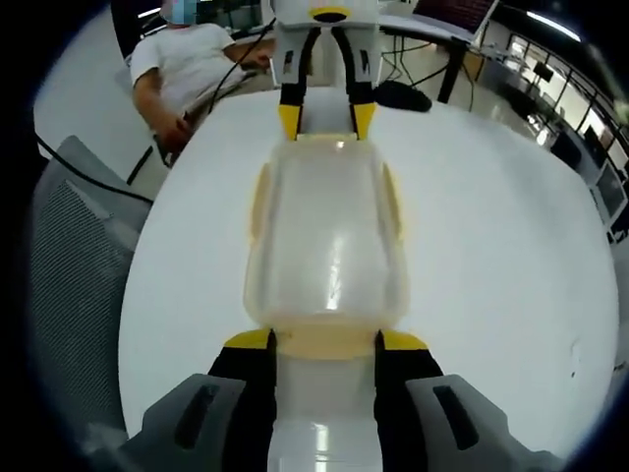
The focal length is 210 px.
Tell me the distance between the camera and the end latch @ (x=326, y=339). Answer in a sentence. From where the picture was taken, the end latch @ (x=326, y=339) is about 112 mm away.
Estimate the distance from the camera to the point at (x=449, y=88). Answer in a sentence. The point at (x=449, y=88) sits 394 mm from the camera.
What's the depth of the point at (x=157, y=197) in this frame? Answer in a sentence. The distance from the camera to the point at (x=157, y=197) is 201 mm.
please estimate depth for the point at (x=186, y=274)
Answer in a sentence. The point at (x=186, y=274) has a depth from the camera of 156 mm.
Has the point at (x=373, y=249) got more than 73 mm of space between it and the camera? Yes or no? Yes.
